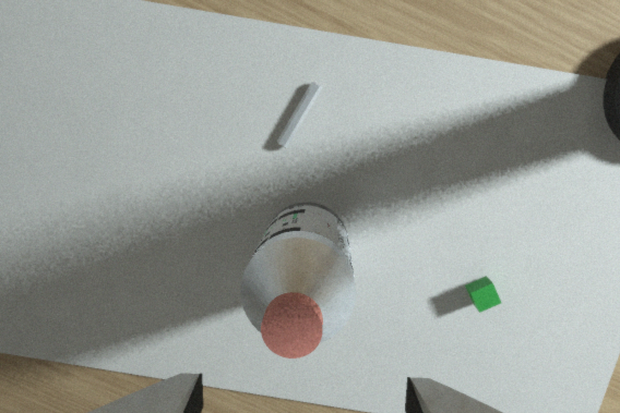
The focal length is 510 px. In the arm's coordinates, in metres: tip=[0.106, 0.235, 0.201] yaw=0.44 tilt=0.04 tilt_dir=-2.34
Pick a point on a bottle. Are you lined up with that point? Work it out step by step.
Bottle: at (300, 280)
Spot straight below the gripper: (315, 267)
Offset right in the picture: about -0.008 m
Offset up in the picture: about -0.004 m
Picture right, in the arm's axes = (cos(yaw), sin(yaw)) = (cos(0.44), sin(0.44)) = (0.905, 0.426)
Picture up, in the arm's axes = (-sin(yaw), cos(yaw)) = (-0.426, 0.905)
Move = offset right * picture right + offset up * picture up = -0.008 * (0.905, 0.426) + (-0.004) * (-0.426, 0.905) = (-0.006, -0.007) m
Target = tip + move = (0.106, 0.235) + (-0.006, -0.007) = (0.100, 0.228) m
Length of the move = sqrt((-0.006)^2 + (-0.007)^2) = 0.009 m
Lined up (within 0.02 m)? 0.009 < 0.02, so yes
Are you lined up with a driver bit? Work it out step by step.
Driver bit: at (299, 114)
Spot straight below the gripper: (315, 267)
Offset right in the picture: about -0.017 m
Offset up in the picture: about 0.077 m
Picture right, in the arm's axes = (cos(yaw), sin(yaw)) = (cos(0.44), sin(0.44)) = (0.905, 0.426)
Picture up, in the arm's axes = (-sin(yaw), cos(yaw)) = (-0.426, 0.905)
Move = offset right * picture right + offset up * picture up = -0.017 * (0.905, 0.426) + 0.077 * (-0.426, 0.905) = (-0.048, 0.062) m
Target = tip + move = (0.106, 0.235) + (-0.048, 0.062) = (0.058, 0.297) m
Length of the move = sqrt((-0.048)^2 + 0.062^2) = 0.078 m
Lined up (within 0.02 m)? 0.078 >= 0.02, so no
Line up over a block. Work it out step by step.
Block: at (483, 293)
Spot straight below the gripper: (315, 267)
Offset right in the picture: about 0.129 m
Offset up in the picture: about -0.053 m
Picture right, in the arm's axes = (cos(yaw), sin(yaw)) = (cos(0.44), sin(0.44)) = (0.905, 0.426)
Picture up, in the arm's axes = (-sin(yaw), cos(yaw)) = (-0.426, 0.905)
Move = offset right * picture right + offset up * picture up = 0.129 * (0.905, 0.426) + (-0.053) * (-0.426, 0.905) = (0.139, 0.007) m
Target = tip + move = (0.106, 0.235) + (0.139, 0.007) = (0.245, 0.242) m
Length of the move = sqrt(0.139^2 + 0.007^2) = 0.139 m
Lined up already (within 0.02 m)? 0.139 >= 0.02, so no
